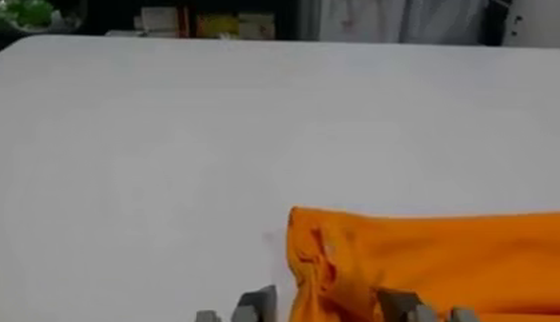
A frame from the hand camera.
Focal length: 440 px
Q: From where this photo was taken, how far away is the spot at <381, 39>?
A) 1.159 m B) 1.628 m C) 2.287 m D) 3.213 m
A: B)
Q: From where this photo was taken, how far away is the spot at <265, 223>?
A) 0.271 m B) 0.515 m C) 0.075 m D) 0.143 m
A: A)
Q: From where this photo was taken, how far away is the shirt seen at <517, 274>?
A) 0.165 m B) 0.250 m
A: B)
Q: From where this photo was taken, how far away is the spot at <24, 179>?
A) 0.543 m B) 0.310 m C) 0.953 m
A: B)
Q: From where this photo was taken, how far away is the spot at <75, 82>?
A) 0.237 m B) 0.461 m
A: B)
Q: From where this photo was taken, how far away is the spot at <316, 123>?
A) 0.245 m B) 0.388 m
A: B)
